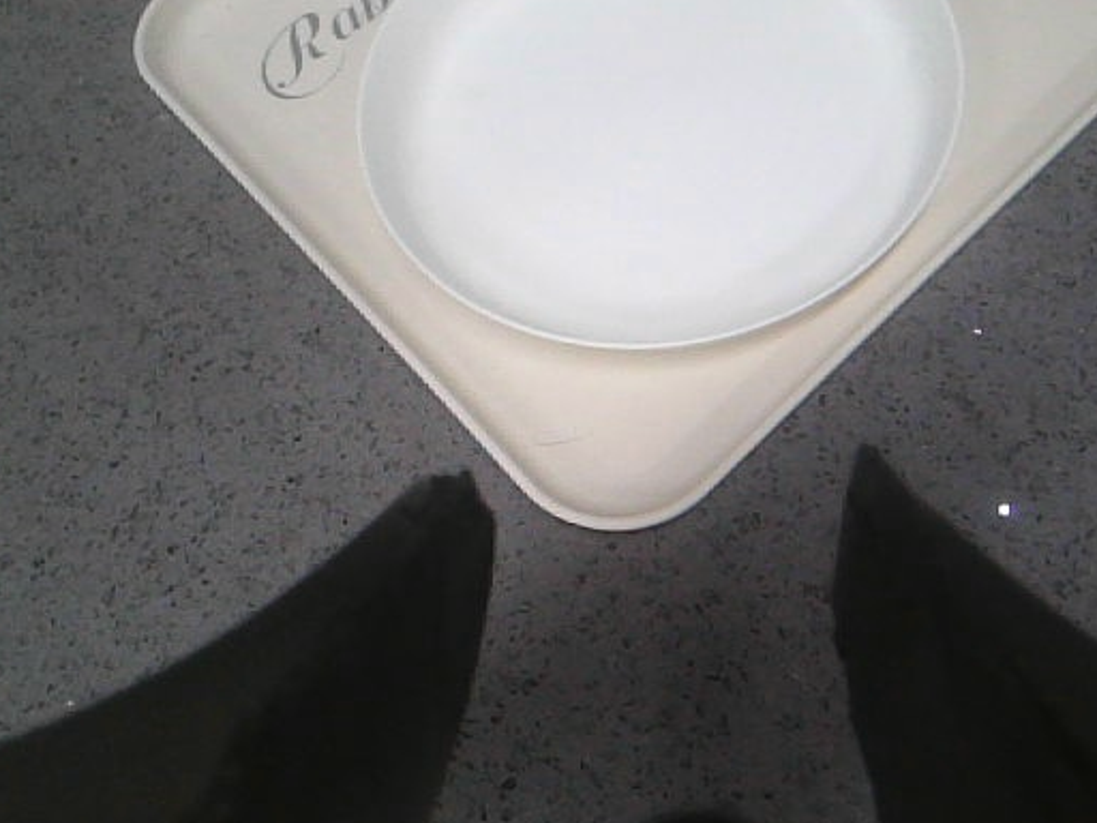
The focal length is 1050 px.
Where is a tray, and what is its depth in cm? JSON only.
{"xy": [615, 438], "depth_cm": 29.1}
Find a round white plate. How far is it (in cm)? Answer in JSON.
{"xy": [658, 106], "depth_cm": 33.9}
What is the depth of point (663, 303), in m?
0.305
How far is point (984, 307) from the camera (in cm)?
29.8
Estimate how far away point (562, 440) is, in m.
0.292
